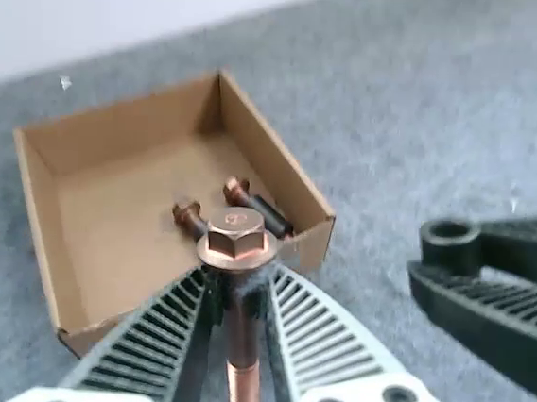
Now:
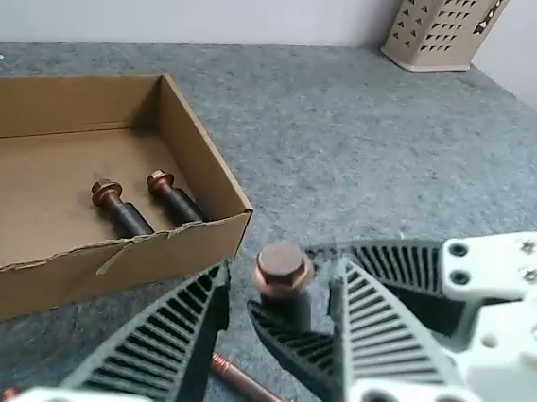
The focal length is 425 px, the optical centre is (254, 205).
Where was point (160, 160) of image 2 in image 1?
[232, 163]
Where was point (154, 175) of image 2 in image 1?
[229, 184]
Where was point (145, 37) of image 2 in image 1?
[197, 23]
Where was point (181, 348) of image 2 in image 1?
on the gripper
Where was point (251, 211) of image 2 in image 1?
[333, 218]
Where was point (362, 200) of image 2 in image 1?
[460, 165]
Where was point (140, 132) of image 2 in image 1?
[209, 136]
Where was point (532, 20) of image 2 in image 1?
out of view
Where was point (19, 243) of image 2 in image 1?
[117, 278]
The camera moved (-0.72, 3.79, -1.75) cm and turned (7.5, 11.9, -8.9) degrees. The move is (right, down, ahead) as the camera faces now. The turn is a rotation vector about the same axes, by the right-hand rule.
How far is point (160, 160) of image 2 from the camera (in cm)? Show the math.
In image 1: (232, 163)
Lens distortion: small
With the camera's turn undone = (232, 163) rotated by (-7.5, -11.9, 8.9) degrees = (144, 208)
Parallax in y = 208 - 160 = 48 px
Pixels from centre = 208 - 205 = 3 px
Depth = (focal length * move down - pixels from centre * move ahead) / parallax = (425 * 3.79 - 3 * (-1.75)) / 48 = (1610.75 - (-5.25)) / 48 = 1616 / 48 = 33.7 cm
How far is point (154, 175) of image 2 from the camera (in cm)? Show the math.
In image 1: (229, 184)
Lens distortion: small
With the camera's turn undone = (229, 184) rotated by (-7.5, -11.9, 8.9) degrees = (137, 229)
Parallax in y = 229 - 175 = 54 px
Pixels from centre = 229 - 205 = 24 px
Depth = (focal length * move down - pixels from centre * move ahead) / parallax = (425 * 3.79 - 24 * (-1.75)) / 54 = (1610.75 - (-42)) / 54 = 1652.75 / 54 = 30.6 cm
